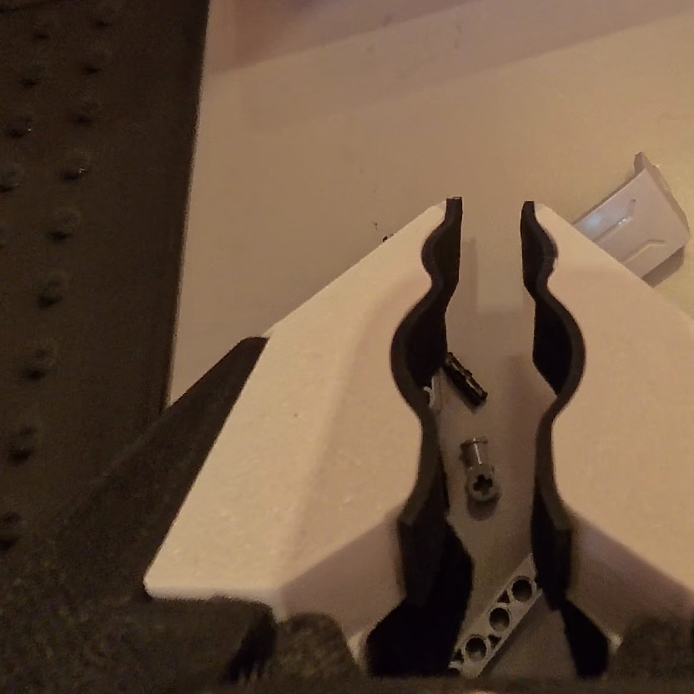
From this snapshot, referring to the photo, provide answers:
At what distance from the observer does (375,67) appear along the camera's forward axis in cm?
22.9

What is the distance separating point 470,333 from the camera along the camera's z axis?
0.19 m

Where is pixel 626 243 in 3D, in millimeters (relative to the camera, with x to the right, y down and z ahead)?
(75, -28, 164)

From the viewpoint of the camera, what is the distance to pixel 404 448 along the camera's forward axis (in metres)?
0.08

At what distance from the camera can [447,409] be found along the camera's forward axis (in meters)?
0.18

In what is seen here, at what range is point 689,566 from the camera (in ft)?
0.20

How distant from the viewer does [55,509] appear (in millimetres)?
193

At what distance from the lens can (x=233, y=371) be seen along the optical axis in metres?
0.09

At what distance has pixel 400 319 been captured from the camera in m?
0.10

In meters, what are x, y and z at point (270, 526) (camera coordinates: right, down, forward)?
(-0.006, 0.018, 0.074)

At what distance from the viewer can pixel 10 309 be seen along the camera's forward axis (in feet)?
0.72
